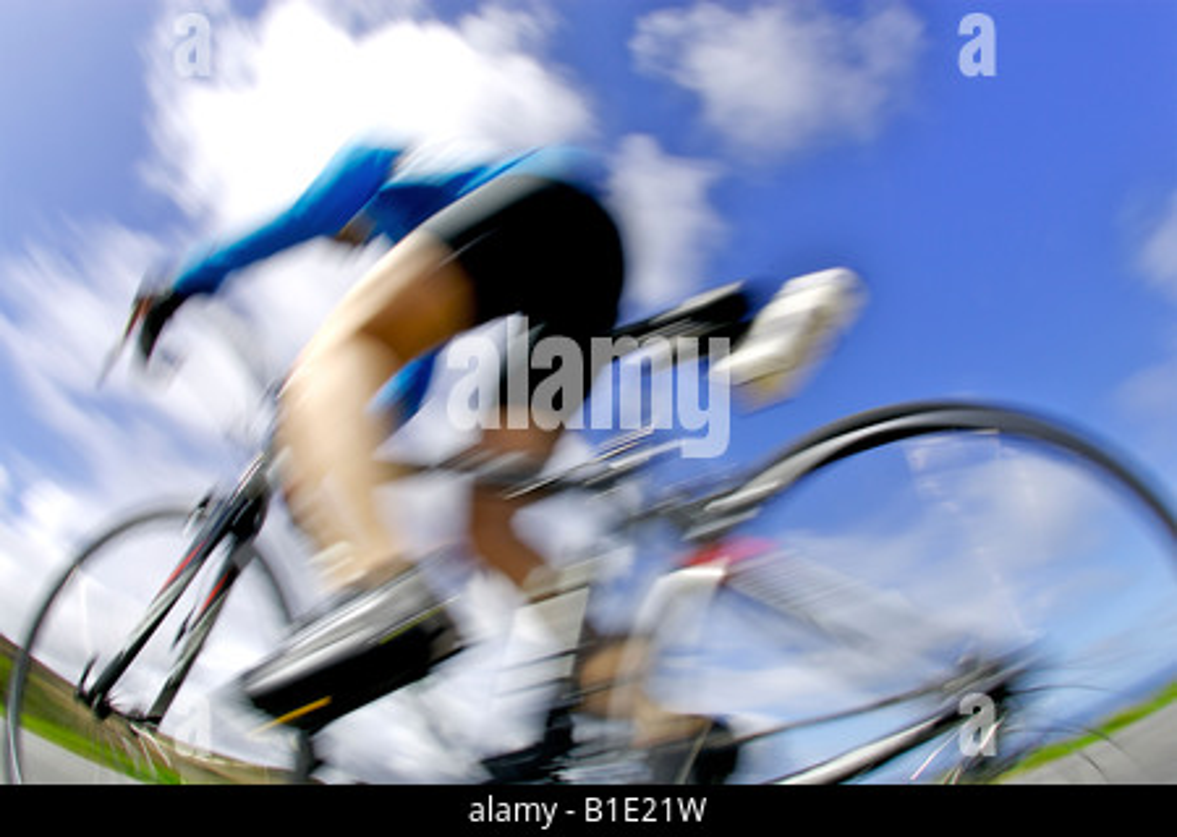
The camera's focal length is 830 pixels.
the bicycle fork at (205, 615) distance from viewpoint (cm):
118
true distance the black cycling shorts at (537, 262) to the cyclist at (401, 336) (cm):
20
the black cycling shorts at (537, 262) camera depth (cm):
107
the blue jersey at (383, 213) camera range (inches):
45
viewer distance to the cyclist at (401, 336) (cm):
103
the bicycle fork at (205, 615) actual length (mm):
426
